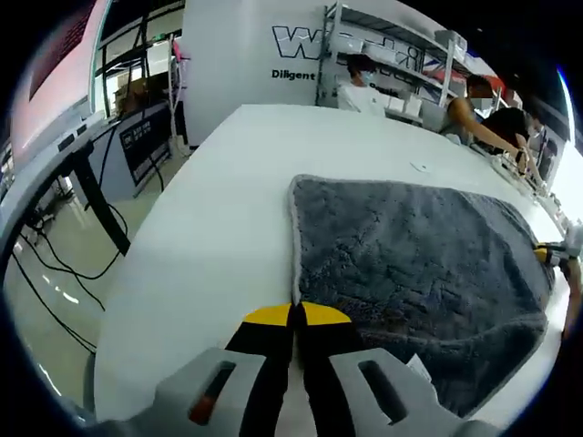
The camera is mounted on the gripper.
**Question:** Give me the depth of the spot at (333,271).
**Answer:** Somewhere near 139 millimetres.

**Question:** farther from camera: the spot at (421,86) than the spot at (417,194)?
**Answer:** Yes

**Question:** What's the camera depth reading for the spot at (267,289)?
**Answer:** Around 137 millimetres.

**Question:** Say which is nearer to the lens: the spot at (299,58) or the spot at (335,260).
**Answer:** The spot at (335,260), by the look of it.

**Question:** What's the range from the camera to the spot at (217,69)?
**Answer:** I'd say 1573 millimetres.

**Question:** What's the distance between the spot at (421,86) and the spot at (333,271)?
**Answer:** Close to 3255 millimetres.

**Question:** Tell me the distance between the spot at (267,289) and the spot at (335,260).
**Answer:** The distance is about 57 millimetres.

